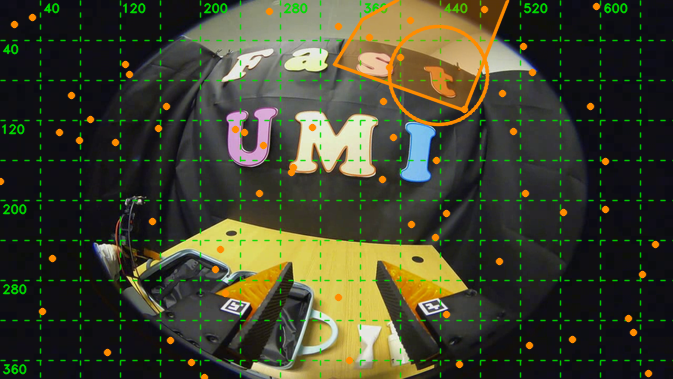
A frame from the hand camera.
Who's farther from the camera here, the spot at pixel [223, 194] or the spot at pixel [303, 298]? The spot at pixel [223, 194]
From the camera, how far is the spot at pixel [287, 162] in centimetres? 72.4 cm
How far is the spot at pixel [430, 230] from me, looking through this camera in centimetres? 80.2 cm
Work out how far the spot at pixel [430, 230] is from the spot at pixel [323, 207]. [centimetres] 60.2 cm
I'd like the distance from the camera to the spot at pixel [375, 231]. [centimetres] 80.7 cm
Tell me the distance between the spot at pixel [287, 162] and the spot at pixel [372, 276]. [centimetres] 63.9 cm
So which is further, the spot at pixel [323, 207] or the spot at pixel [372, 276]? The spot at pixel [323, 207]
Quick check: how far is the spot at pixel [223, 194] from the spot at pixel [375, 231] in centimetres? 83.7 cm
